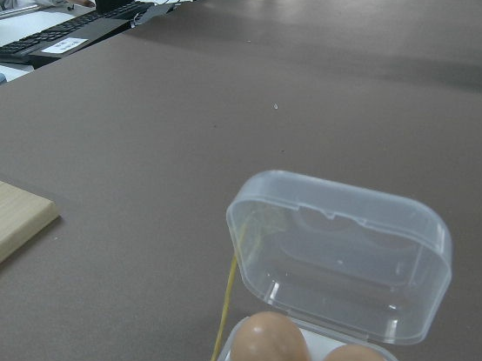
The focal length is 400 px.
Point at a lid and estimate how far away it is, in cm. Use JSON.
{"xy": [352, 259], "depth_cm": 23.3}
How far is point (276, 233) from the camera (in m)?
0.23
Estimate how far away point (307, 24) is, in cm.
78.1
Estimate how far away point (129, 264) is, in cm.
31.9
